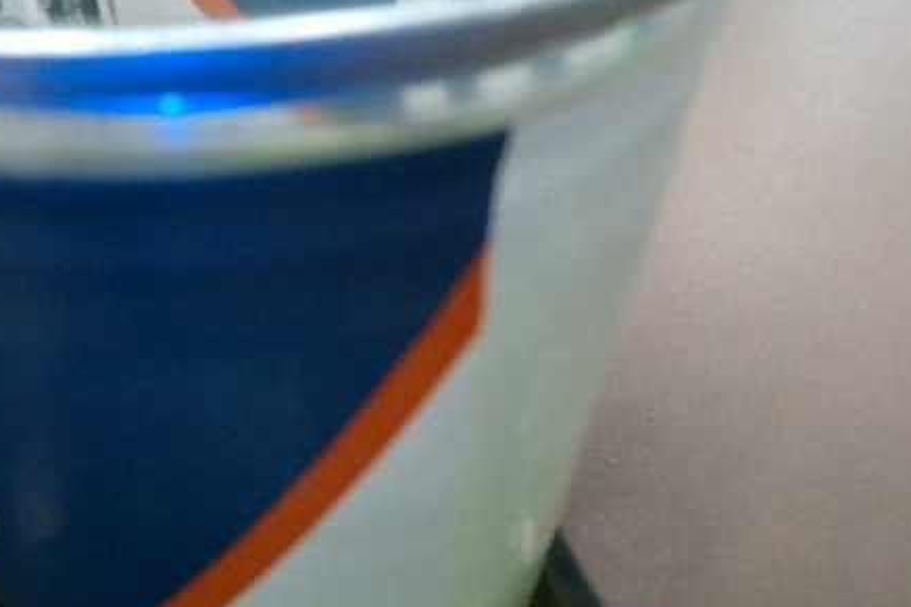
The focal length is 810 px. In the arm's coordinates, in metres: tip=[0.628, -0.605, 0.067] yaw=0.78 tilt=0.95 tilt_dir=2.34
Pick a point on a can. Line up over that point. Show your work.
Can: pixel (213, 345)
Going straight down, the gripper lands at: (293, 573)
Error right in the image ≈ -0.005 m
Error up in the image ≈ -0.016 m (measured in the arm's xy plane; from this camera angle, the point appears above the landing spot)
Image right, in the arm's axes = (cos(yaw), sin(yaw)) = (cos(0.78), sin(0.78)) = (0.711, 0.703)
Image up, in the arm's axes = (-sin(yaw), cos(yaw)) = (-0.703, 0.711)
Move = error right · image right + error up · image up = -0.005 · (0.711, 0.703) + (-0.016) · (-0.703, 0.711) = (0.008, -0.015) m
New position = tip + move = (0.628, -0.605) + (0.008, -0.015) = (0.636, -0.620) m
Distance to move = √(0.008² + (-0.015)²) = 0.017 m
Already lined up (within 0.02 m)? 0.017 < 0.02, so yes
